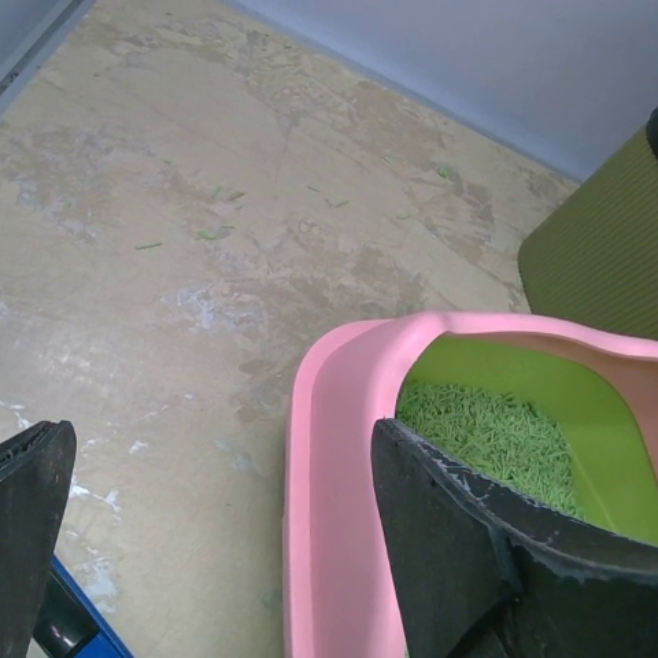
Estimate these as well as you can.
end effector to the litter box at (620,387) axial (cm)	16.5
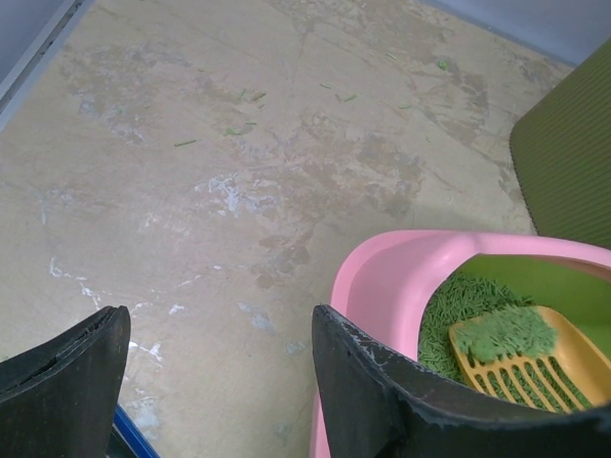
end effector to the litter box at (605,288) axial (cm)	12.2
